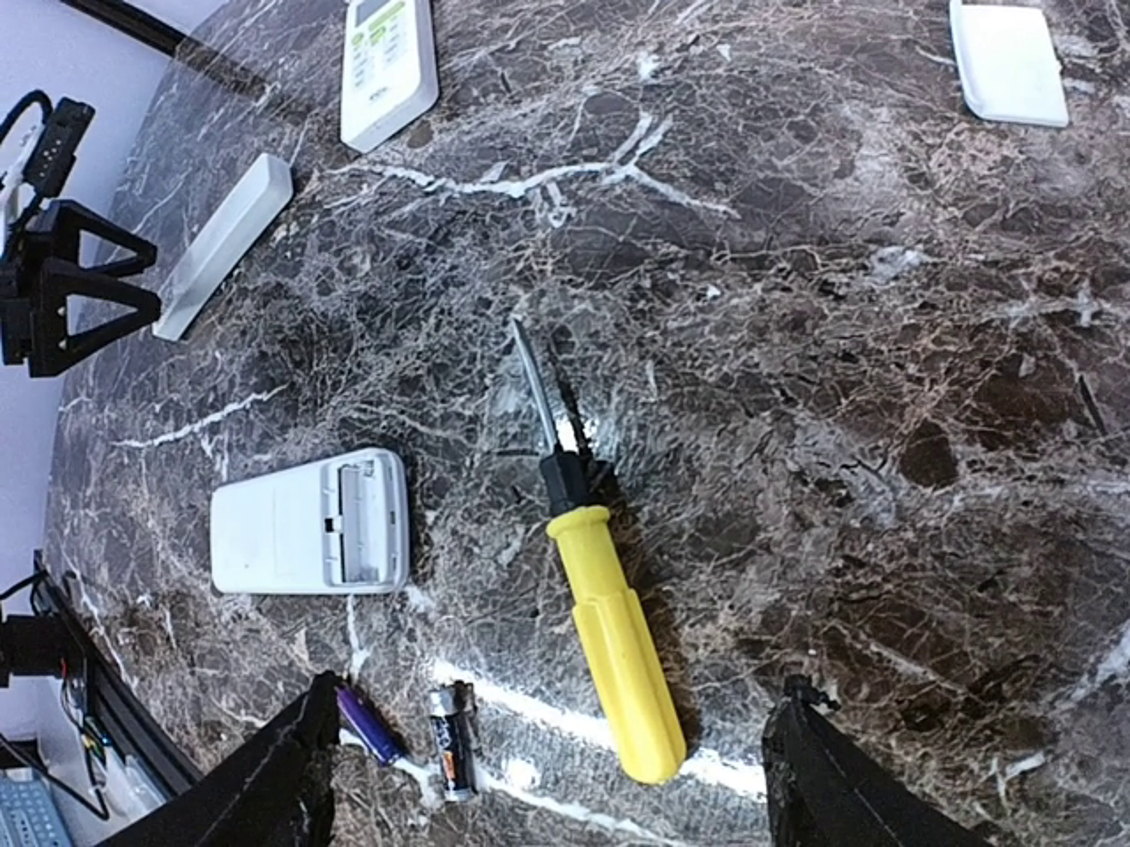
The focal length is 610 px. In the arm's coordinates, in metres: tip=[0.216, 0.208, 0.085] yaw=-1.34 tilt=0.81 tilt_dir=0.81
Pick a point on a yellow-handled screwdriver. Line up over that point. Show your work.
Yellow-handled screwdriver: at (632, 692)
Where the gripper would land: (691, 656)
Gap right in the picture ≈ -0.011 m
Gap up in the picture ≈ -0.008 m
Picture right, in the arm's axes = (cos(yaw), sin(yaw)) = (cos(-1.34), sin(-1.34)) = (0.229, -0.973)
Picture up, in the arm's axes = (-sin(yaw), cos(yaw)) = (0.973, 0.229)
Move = gap right * picture right + gap up * picture up = -0.011 * (0.229, -0.973) + (-0.008) * (0.973, 0.229) = (-0.010, 0.009) m
New position = tip + move = (0.216, 0.208) + (-0.010, 0.009) = (0.206, 0.217) m
Length of the move = sqrt((-0.010)^2 + 0.009^2) = 0.013 m
Lined up to begin with (within 0.02 m)? 0.013 < 0.02, so yes
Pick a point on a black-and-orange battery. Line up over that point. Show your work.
Black-and-orange battery: at (452, 701)
Where the gripper would land: (691, 656)
Gap right in the picture ≈ -0.082 m
Gap up in the picture ≈ -0.022 m
Picture right, in the arm's axes = (cos(yaw), sin(yaw)) = (cos(-1.34), sin(-1.34)) = (0.229, -0.973)
Picture up, in the arm's axes = (-sin(yaw), cos(yaw)) = (0.973, 0.229)
Move = gap right * picture right + gap up * picture up = -0.082 * (0.229, -0.973) + (-0.022) * (0.973, 0.229) = (-0.040, 0.075) m
New position = tip + move = (0.216, 0.208) + (-0.040, 0.075) = (0.176, 0.283) m
Length of the move = sqrt((-0.040)^2 + 0.075^2) = 0.085 m
Lined up to begin with (within 0.02 m)? 0.085 >= 0.02, so no
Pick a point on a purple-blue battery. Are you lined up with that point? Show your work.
Purple-blue battery: at (366, 724)
Where the gripper would land: (691, 656)
Gap right in the picture ≈ -0.125 m
Gap up in the picture ≈ -0.039 m
Picture right, in the arm's axes = (cos(yaw), sin(yaw)) = (cos(-1.34), sin(-1.34)) = (0.229, -0.973)
Picture up, in the arm's axes = (-sin(yaw), cos(yaw)) = (0.973, 0.229)
Move = gap right * picture right + gap up * picture up = -0.125 * (0.229, -0.973) + (-0.039) * (0.973, 0.229) = (-0.067, 0.113) m
New position = tip + move = (0.216, 0.208) + (-0.067, 0.113) = (0.149, 0.321) m
Length of the move = sqrt((-0.067)^2 + 0.113^2) = 0.131 m
Lined up (within 0.02 m)? 0.131 >= 0.02, so no
